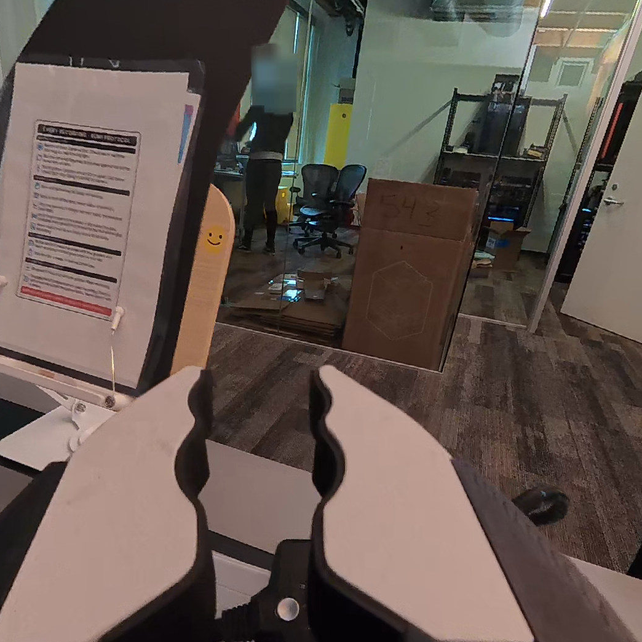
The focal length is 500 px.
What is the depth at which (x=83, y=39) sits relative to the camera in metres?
0.57

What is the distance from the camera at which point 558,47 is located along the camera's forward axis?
4.74m

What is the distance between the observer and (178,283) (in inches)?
18.32

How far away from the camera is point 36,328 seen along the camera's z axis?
0.50 metres

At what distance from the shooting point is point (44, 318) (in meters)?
0.49
